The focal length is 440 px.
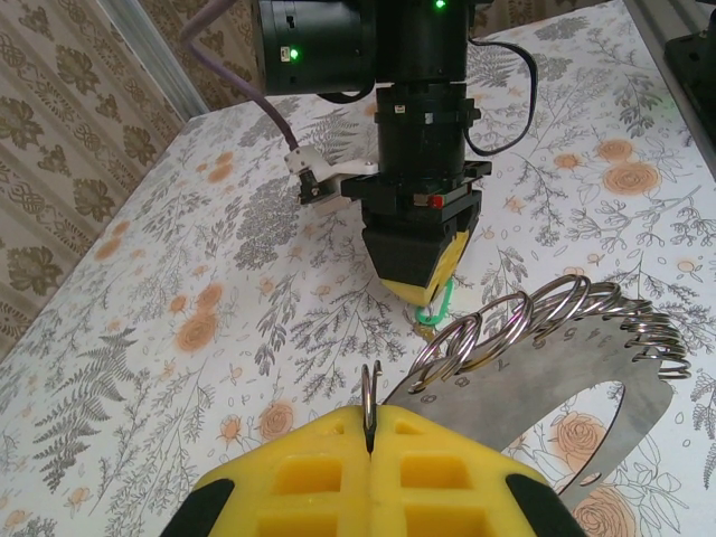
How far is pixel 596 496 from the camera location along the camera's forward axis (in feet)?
0.72

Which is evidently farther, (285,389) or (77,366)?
(77,366)

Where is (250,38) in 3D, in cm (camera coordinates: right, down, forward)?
(-19.0, -39.1, 73.4)

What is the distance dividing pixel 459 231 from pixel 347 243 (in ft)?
0.47

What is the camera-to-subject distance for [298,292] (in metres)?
0.40

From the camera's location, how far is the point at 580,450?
9.32 inches

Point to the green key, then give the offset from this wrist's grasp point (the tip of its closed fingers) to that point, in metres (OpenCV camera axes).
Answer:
(442,311), offset (0.058, -0.003, 0.231)

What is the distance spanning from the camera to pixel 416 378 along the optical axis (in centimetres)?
10.0

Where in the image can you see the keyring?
[526,380]

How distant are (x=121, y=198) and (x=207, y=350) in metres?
0.45

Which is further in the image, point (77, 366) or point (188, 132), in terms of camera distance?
point (188, 132)

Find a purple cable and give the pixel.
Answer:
(242, 84)

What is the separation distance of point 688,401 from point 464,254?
17.6cm

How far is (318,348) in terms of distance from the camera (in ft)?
1.14

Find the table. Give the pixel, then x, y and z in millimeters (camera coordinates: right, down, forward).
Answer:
(168, 336), at (-188, 65, 421)

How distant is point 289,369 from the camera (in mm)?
343

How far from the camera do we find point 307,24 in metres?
0.22

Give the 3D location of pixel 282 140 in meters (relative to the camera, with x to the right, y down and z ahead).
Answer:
(-0.111, -0.181, 0.612)

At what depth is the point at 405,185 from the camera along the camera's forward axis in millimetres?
256

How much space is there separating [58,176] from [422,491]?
72.6 cm

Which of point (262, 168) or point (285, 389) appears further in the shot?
point (262, 168)
